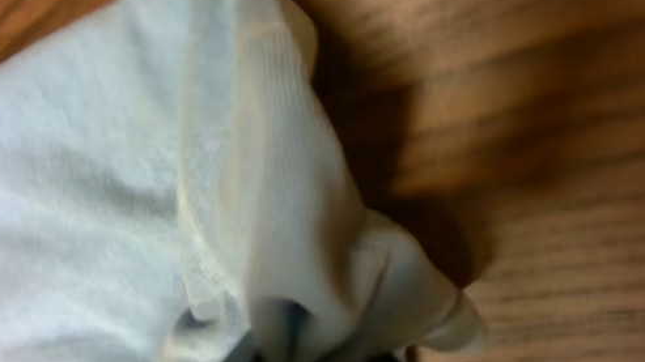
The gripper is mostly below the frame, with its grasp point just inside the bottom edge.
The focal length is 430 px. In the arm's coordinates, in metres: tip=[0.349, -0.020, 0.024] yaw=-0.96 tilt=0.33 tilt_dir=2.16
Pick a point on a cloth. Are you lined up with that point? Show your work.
Cloth: pixel (135, 221)
Going straight down, the gripper lands at: (309, 348)
Offset right in the image: about -0.068 m
Offset up in the image: about 0.007 m
Image right, in the arm's axes = (cos(yaw), sin(yaw)) = (cos(-0.96), sin(-0.96)) = (0.574, -0.819)
Image up, in the arm's axes = (-sin(yaw), cos(yaw)) = (0.819, 0.574)
Move = offset right * image right + offset up * image up = -0.068 * (0.574, -0.819) + 0.007 * (0.819, 0.574) = (-0.033, 0.060) m
Goal = tip + move = (0.349, -0.020) + (-0.033, 0.060) = (0.316, 0.040) m
Distance to move = sqrt((-0.033)^2 + 0.060^2) = 0.068 m
Lined up (within 0.02 m)? 0.068 >= 0.02, so no
